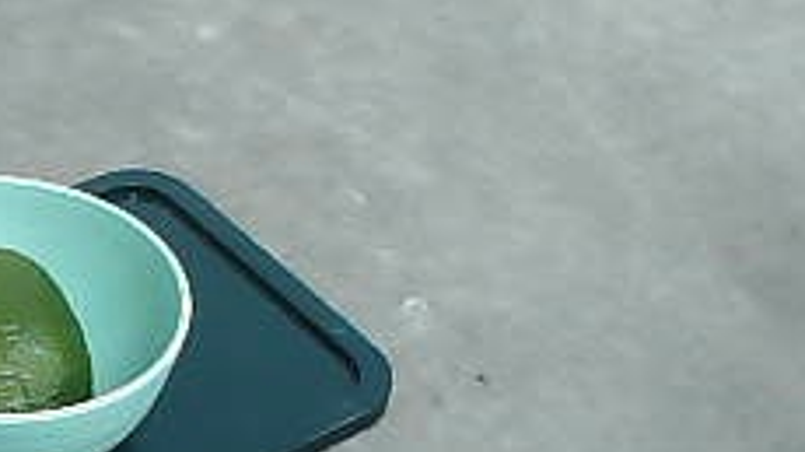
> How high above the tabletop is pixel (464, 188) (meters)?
0.000 m
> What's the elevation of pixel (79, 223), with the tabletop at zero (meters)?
0.047 m
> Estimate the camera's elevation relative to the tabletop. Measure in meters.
0.382 m
